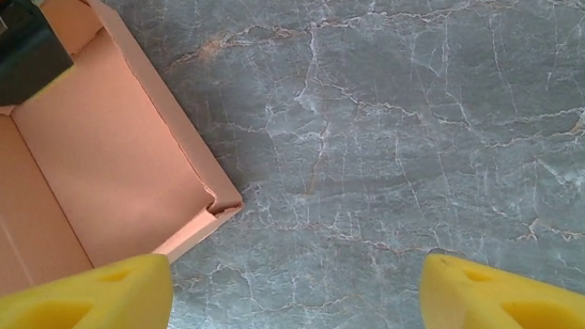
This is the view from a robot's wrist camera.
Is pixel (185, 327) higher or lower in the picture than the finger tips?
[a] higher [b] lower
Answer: [b] lower
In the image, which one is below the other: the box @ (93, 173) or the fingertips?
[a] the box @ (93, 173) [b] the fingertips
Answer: [b] the fingertips
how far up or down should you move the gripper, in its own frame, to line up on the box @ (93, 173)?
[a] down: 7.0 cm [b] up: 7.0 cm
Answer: [a] down: 7.0 cm
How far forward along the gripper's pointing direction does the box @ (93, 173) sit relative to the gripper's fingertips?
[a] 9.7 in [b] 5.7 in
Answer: [b] 5.7 in
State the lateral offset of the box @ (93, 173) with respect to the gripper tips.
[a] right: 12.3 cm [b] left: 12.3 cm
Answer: [b] left: 12.3 cm
